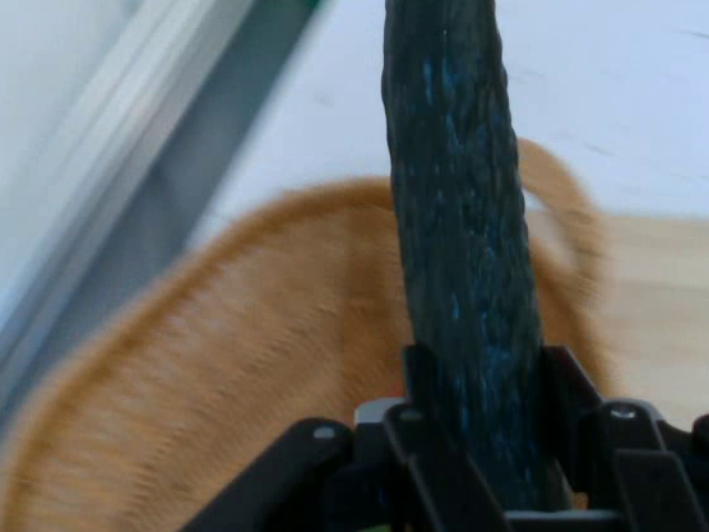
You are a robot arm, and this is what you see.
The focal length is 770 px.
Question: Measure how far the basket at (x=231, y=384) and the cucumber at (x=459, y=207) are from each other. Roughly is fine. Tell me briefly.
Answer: 33cm

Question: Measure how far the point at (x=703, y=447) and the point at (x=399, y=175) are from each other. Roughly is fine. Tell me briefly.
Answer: 8cm

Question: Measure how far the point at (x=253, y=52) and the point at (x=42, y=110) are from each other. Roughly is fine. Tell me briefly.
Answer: 25cm

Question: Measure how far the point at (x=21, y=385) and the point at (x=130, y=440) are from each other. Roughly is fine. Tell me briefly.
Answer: 21cm

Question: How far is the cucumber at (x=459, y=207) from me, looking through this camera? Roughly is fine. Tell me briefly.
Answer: That's 16cm.

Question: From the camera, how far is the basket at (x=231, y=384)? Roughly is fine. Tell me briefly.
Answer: 47cm from the camera.

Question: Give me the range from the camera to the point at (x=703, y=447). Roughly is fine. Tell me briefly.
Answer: 14cm or so.

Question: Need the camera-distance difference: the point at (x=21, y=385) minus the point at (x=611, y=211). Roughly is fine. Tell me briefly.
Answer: 9cm, approximately.

